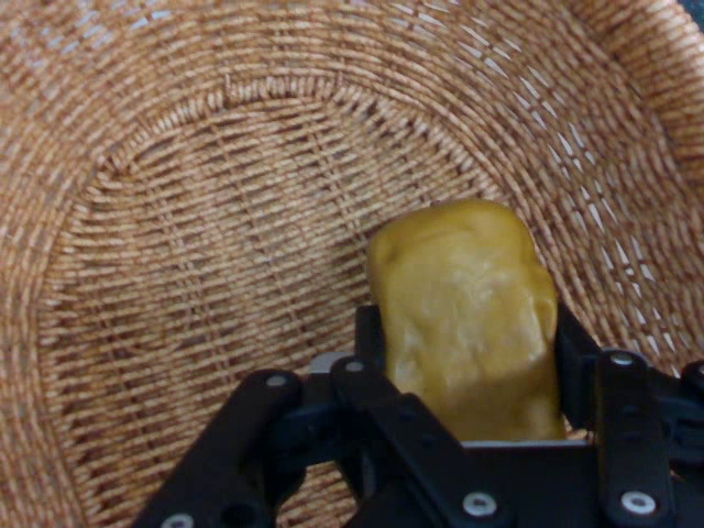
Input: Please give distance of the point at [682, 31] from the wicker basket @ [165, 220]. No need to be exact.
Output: approximately 17 cm
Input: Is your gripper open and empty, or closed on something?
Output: Closed on a yellow object
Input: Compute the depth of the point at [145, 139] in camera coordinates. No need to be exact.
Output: approximately 23 cm
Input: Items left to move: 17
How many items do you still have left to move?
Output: I have 17 items left to move.
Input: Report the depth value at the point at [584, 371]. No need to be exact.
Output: approximately 16 cm
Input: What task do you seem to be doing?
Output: I seem to be moving a yellow object into or out of a wicker basket.
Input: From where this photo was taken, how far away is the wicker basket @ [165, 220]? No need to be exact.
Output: approximately 23 cm
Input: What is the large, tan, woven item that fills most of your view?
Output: A wicker basket
